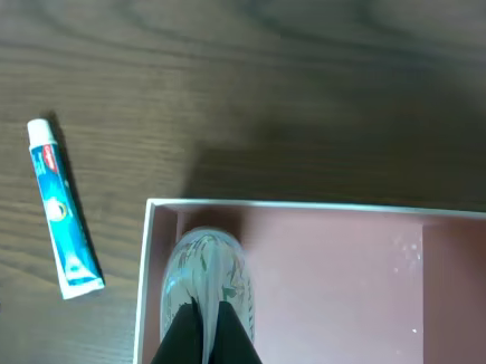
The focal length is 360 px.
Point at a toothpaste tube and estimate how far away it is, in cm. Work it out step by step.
Position in the image: (78, 271)
Edge pixels: (40, 119), (83, 292)
Apparent size = √((83 − 40)² + (292 − 119)²) = 178 px
True size ≈ 14.3 cm
Distance = focal length × true size ÷ apparent size = 360 × 14.3 ÷ 178 = 28.9 cm
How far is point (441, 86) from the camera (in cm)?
28.1
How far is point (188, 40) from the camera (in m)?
0.308
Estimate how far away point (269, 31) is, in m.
0.301
